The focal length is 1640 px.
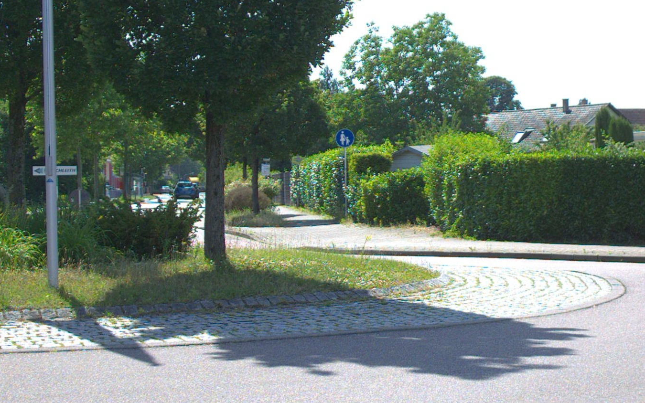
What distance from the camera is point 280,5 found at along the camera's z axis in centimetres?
1806

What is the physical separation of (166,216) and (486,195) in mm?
19950

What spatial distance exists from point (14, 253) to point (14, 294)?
7.01 ft

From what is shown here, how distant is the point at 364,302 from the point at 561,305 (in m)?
2.23

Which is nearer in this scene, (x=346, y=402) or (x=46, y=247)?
(x=346, y=402)

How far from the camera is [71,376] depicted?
12233mm

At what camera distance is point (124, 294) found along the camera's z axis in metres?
16.9

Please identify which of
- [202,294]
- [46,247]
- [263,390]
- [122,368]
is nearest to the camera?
[263,390]

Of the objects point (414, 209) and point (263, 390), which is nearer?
point (263, 390)

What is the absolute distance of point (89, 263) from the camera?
19.6 meters

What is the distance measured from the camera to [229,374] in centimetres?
1232

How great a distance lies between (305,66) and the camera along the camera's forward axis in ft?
60.7

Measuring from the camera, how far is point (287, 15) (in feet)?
60.1

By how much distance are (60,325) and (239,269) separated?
392 centimetres

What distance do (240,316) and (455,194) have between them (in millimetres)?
28525

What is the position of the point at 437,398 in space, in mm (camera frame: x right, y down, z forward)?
(786, 1336, 11131)

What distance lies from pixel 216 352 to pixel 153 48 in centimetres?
637

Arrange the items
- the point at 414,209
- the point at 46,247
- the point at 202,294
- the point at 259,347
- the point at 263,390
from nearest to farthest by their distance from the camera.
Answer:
the point at 263,390
the point at 259,347
the point at 202,294
the point at 46,247
the point at 414,209

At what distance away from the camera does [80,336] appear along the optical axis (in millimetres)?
14504

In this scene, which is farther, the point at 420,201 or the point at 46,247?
the point at 420,201

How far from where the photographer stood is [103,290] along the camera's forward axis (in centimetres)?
1717

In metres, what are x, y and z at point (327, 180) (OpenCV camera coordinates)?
(0.22, -0.83, 64.80)

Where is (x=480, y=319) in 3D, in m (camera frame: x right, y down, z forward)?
(1.57, 1.16, 16.24)
